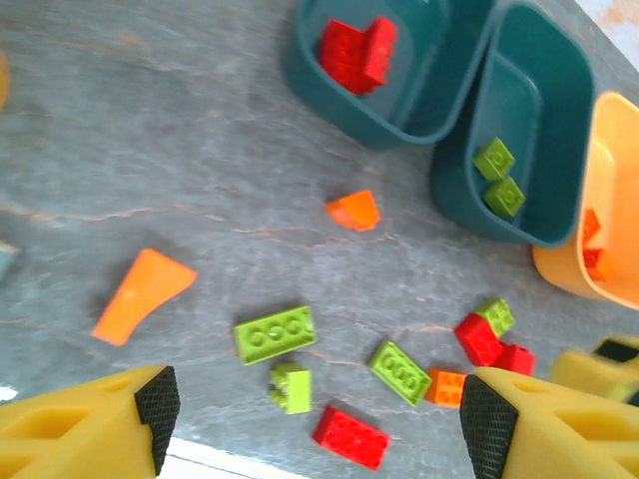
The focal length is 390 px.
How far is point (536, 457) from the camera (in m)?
0.064
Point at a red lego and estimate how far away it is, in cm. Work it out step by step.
Pixel: (342, 434)
Edges: (343, 456), (360, 421)
Size in the image = sqrt((360 - 343)**2 + (456 - 421)**2) = 39 px
True size ~ 3.1 cm
Depth = focal length * true size / size in the image = 390 * 3.1 / 39 = 31.0 cm
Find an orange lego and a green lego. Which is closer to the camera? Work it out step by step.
Orange lego: at (156, 278), depth ~ 26.5 cm
Green lego: at (391, 364), depth ~ 36.8 cm
Compare the depths: 26.5 < 36.8
Answer: orange lego
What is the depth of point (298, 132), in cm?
35.4
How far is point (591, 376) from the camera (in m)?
0.155
